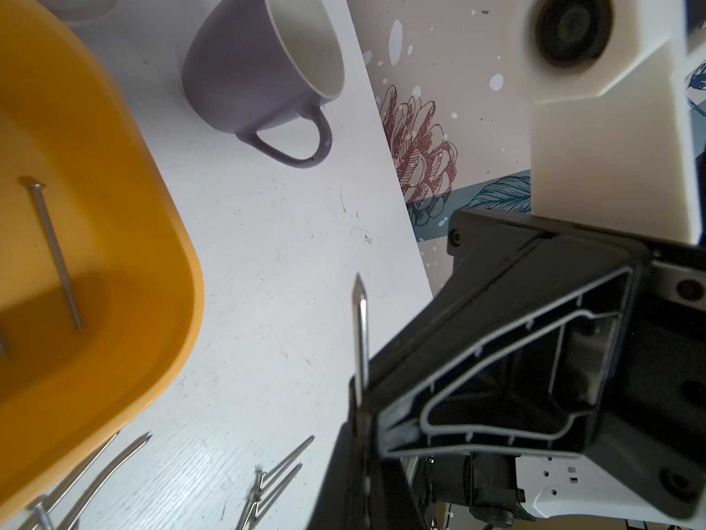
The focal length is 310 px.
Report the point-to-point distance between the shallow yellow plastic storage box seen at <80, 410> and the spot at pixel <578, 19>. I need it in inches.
8.0 in

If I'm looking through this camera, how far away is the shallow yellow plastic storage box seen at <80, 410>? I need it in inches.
5.2 in

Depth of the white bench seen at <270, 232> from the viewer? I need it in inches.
11.5 in

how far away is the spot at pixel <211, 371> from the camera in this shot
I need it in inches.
8.9 in

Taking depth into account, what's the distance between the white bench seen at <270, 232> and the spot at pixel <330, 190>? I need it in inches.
4.9 in

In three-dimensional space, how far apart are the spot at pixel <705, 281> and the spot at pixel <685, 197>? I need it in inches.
0.8 in

